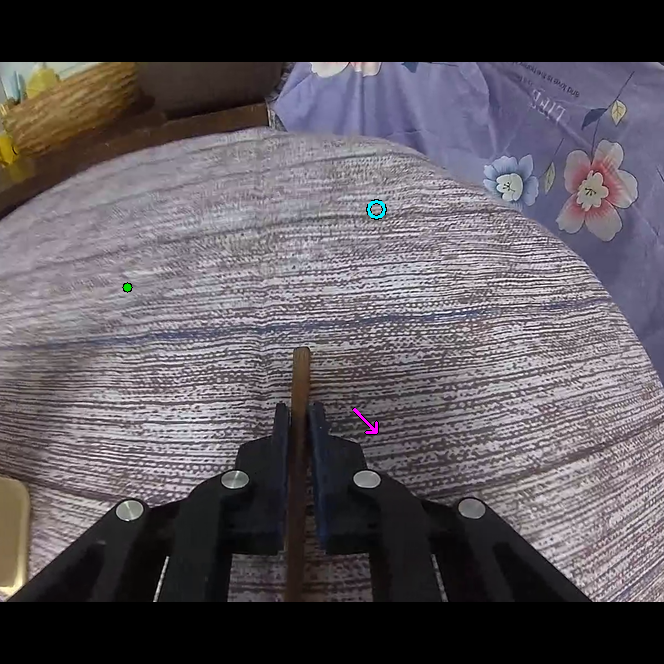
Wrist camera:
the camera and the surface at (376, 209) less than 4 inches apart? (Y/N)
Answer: N
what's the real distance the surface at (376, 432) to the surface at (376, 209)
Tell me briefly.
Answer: The surface at (376, 432) and the surface at (376, 209) are 5.9 inches apart.
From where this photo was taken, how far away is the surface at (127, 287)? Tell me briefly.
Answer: The z-distance from the camera to the surface at (127, 287) is 7.2 inches.
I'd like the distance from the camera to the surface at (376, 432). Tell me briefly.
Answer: The surface at (376, 432) appears at a camera distance of 5.1 inches.
